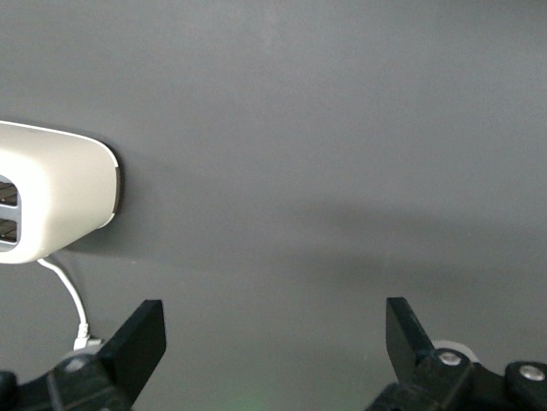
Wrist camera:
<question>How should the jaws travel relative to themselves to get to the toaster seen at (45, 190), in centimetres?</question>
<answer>26.2cm to the left, 2.9cm up, 24.2cm forward</answer>
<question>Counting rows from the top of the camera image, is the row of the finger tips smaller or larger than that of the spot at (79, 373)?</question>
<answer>smaller</answer>
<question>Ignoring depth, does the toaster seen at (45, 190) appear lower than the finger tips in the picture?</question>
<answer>no</answer>
